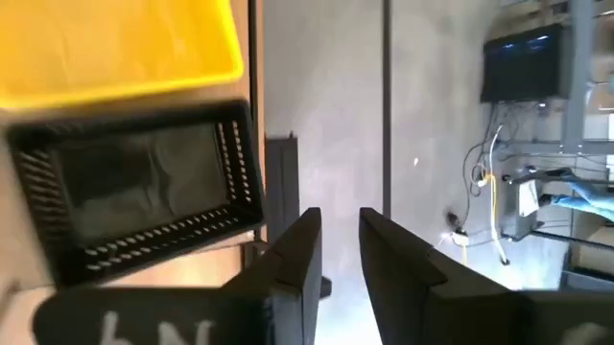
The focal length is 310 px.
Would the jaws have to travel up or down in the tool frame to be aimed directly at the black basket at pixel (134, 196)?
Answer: down
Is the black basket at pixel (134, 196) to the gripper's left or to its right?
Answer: left
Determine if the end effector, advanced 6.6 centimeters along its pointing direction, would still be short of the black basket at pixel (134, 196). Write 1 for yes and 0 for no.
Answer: 1
